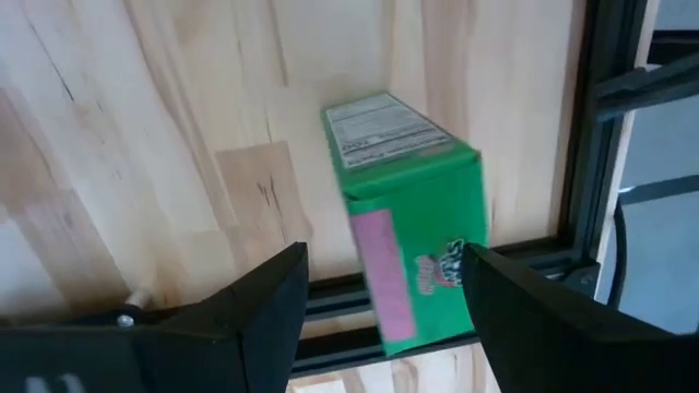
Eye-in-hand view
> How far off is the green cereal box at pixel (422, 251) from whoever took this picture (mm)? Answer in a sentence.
The picture puts the green cereal box at pixel (422, 251) at a depth of 120 millimeters.
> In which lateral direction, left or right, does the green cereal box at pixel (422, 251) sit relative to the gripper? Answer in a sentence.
Relative to the end effector, the green cereal box at pixel (422, 251) falls on the right.
